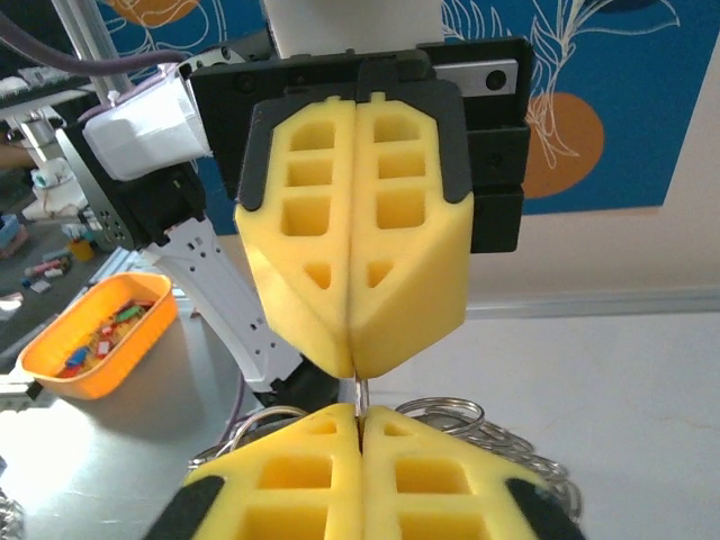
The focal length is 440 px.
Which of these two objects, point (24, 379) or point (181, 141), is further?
point (24, 379)

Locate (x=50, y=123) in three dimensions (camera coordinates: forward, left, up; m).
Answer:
(0.759, 0.534, 0.255)

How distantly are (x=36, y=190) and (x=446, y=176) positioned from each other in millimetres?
1372

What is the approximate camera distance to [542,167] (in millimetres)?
652

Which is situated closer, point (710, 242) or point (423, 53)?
point (423, 53)

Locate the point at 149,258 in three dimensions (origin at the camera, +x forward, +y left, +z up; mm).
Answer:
(421, 199, 11)

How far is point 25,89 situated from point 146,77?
244mm

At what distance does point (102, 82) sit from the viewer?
604 millimetres

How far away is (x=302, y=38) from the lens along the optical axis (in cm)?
13.7

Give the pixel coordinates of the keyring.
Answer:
(363, 394)

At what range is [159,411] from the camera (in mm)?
652

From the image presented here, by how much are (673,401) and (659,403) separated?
0.018 meters

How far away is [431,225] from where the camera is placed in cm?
8.7

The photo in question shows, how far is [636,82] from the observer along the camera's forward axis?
1.876 feet

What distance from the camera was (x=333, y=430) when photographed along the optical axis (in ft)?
0.264

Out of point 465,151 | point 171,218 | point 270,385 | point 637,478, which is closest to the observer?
point 465,151

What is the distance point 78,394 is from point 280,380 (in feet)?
1.315

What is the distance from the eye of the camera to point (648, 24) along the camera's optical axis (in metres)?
0.532
